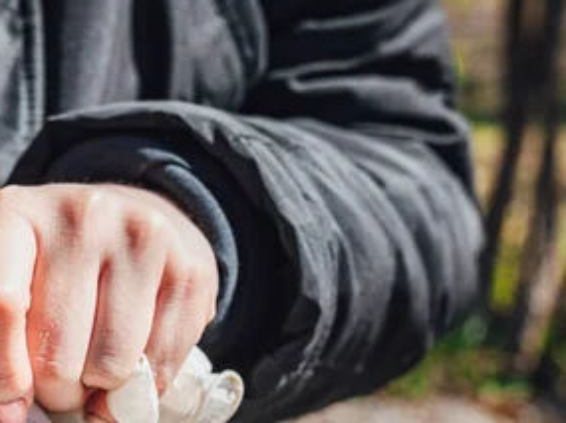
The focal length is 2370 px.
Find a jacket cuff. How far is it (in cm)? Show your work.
Position in the image: (205, 213)
Edge pixels: (106, 136), (279, 330)
Span in pixels = sqrt((279 - 106)^2 + (330 - 136)^2) = 260 px
Physical span: about 10.1 cm
Distance = focal length * physical span / span in pixels = 2370 * 10.1 / 260 = 92.1 cm
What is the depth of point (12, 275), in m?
0.839
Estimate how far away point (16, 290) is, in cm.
83.4
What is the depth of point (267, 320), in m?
0.949
